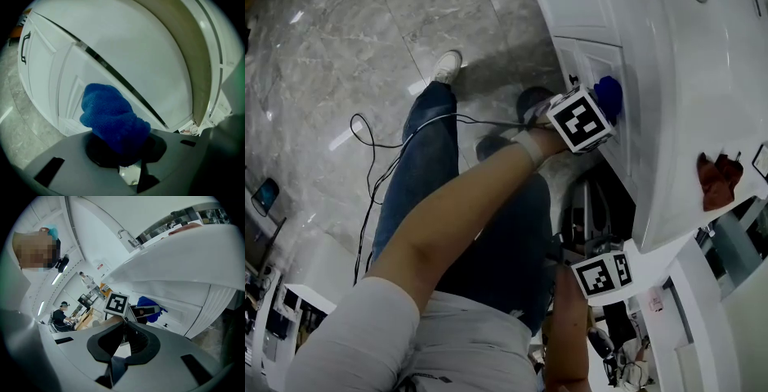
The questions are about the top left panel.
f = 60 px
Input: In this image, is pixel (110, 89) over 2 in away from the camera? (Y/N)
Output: Y.
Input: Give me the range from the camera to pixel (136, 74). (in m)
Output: 0.073 m.
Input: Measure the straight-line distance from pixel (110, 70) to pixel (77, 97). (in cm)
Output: 7.7 cm.
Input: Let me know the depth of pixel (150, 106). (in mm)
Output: 98 mm.
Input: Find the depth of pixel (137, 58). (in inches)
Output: 2.4 in.
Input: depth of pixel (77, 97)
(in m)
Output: 0.088 m.
